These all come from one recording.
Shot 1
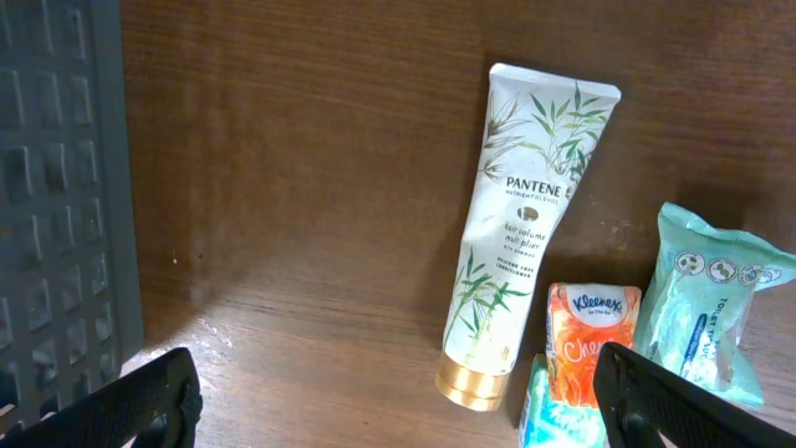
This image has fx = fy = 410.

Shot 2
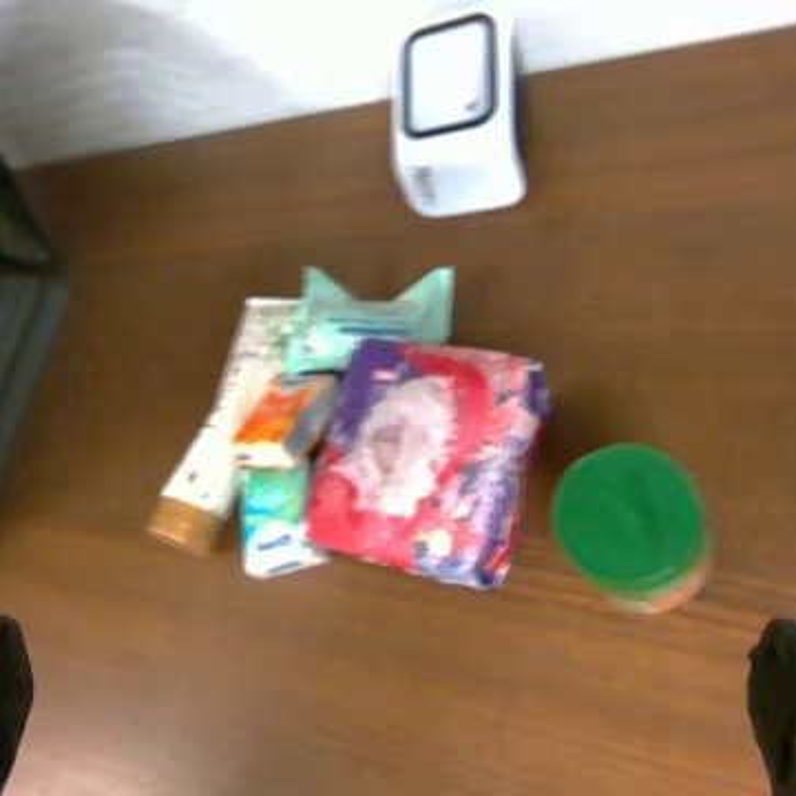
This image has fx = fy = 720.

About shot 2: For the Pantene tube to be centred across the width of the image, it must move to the right.
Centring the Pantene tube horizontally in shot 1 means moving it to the left.
